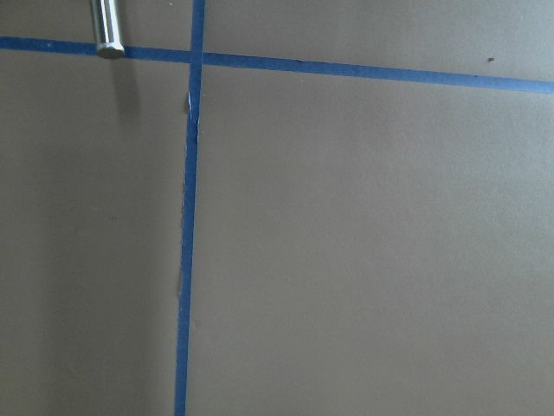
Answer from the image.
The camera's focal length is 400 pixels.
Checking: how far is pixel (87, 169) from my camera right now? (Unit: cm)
I'd estimate 33 centimetres.

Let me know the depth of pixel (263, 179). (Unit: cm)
It's about 35 centimetres away.

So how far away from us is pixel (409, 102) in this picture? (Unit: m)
The depth is 0.35 metres.

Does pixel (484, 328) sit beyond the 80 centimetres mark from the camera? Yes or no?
No.

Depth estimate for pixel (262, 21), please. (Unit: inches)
Roughly 13 inches from the viewpoint.

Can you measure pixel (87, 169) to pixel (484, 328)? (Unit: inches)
I get 15 inches.

